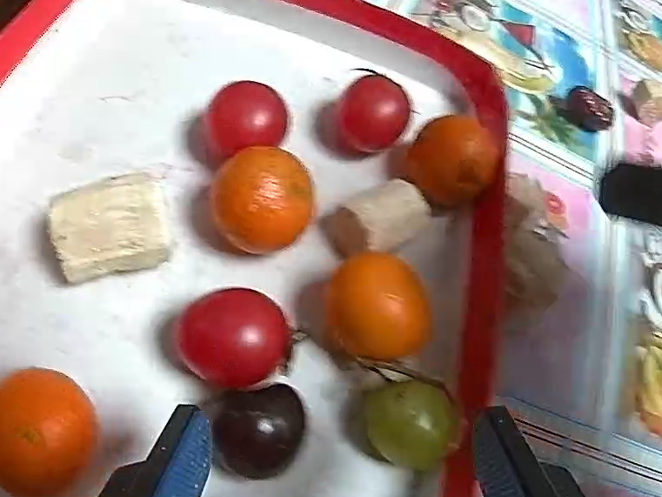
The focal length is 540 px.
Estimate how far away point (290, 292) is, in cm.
17.6
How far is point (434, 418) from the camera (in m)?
0.148
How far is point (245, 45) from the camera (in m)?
0.222
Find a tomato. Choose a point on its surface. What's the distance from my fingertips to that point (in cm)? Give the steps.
Where the fingertips would meet: pixel (342, 415), depth ≈ 13.1 cm
Tomato: pixel (234, 332), depth ≈ 14.0 cm
Forward = object depth − fingertip depth = 14.0 − 13.1 = 0.9 cm
Right of the fingertips ≈ -2.9 cm
Down from the fingertips ≈ -1.9 cm
Straight-line distance = √(forward² + right² + down²) = √(0.9² + (-2.9)² + (-1.9)²) = 3.6 cm
